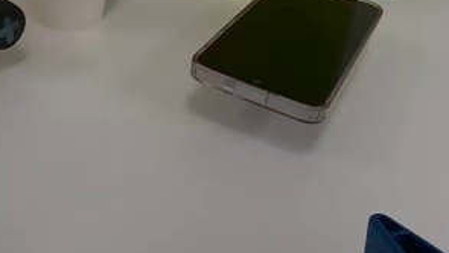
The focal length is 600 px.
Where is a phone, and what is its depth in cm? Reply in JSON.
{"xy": [292, 49], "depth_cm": 35.7}
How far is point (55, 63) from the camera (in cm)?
39.7
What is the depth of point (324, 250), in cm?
27.5
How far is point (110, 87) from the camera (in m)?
0.377
